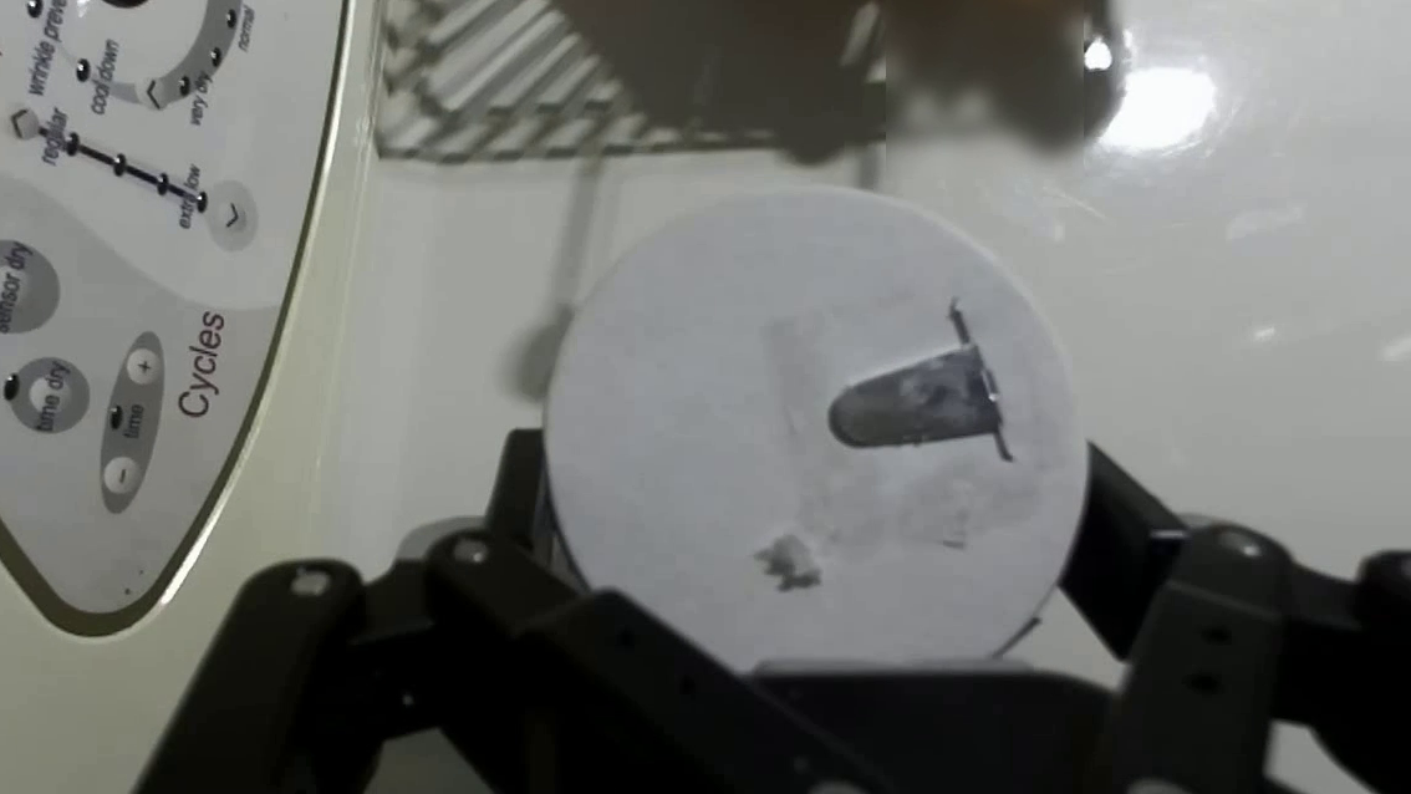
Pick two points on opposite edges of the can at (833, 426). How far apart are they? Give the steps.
Physical size ≈ 8.4 cm
Endpoints: (543, 440), (1075, 415)
Size in the image = √((1075 − 543)² + (440 − 415)²) = 533 px
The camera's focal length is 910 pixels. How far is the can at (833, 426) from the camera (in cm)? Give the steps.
Depth = focal length × physical size ÷ size in the image = 910 × 8.4 ÷ 533 = 14.3 cm
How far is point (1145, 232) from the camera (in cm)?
32.0
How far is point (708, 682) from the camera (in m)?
0.086
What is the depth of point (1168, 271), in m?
0.315
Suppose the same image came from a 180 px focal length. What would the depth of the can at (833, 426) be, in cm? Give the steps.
Depth = focal length × physical size ÷ size in the image = 180 × 8.4 ÷ 533 = 2.8 cm
